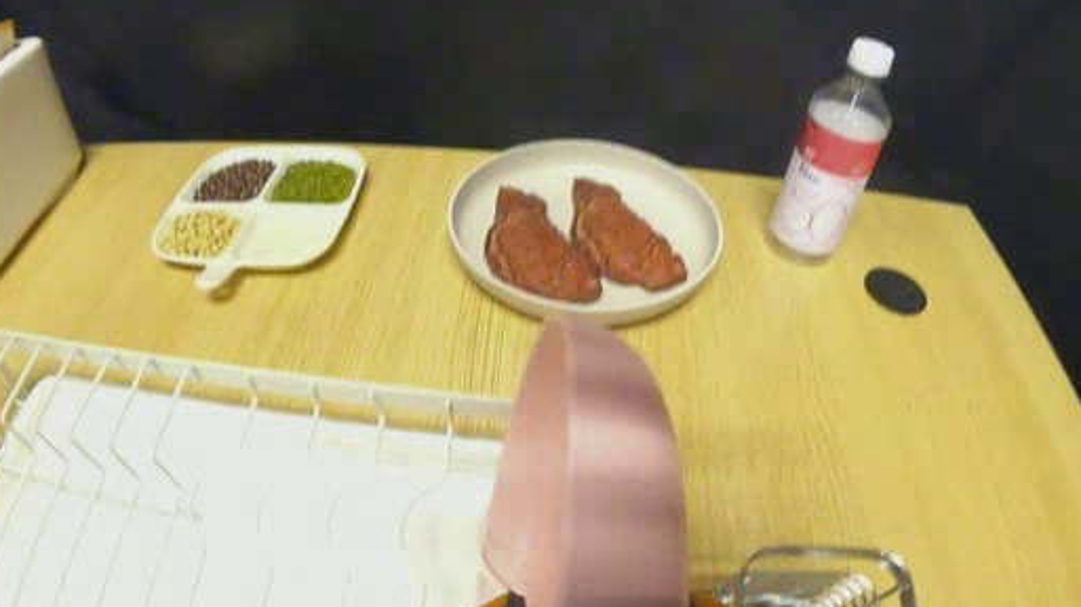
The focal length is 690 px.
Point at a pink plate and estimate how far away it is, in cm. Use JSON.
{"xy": [586, 527], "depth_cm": 11.4}
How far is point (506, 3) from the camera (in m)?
0.50
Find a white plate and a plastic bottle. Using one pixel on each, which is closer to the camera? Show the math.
White plate: pixel (586, 163), depth ≈ 52.1 cm
Plastic bottle: pixel (835, 152), depth ≈ 41.5 cm
Comparison: 41.5 < 52.1
Closer: plastic bottle
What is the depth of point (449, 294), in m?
0.43
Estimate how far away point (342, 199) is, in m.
0.47
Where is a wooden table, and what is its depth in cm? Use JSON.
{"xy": [957, 466], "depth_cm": 37.0}
